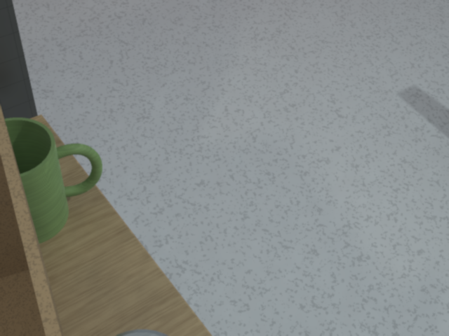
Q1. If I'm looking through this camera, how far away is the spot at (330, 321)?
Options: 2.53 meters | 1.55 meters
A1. 1.55 meters

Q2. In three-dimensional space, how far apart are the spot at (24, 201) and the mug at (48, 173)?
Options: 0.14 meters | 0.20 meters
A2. 0.20 meters

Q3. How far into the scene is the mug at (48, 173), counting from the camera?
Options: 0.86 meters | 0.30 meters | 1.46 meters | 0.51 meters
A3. 0.51 meters

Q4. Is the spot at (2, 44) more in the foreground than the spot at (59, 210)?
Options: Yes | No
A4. No

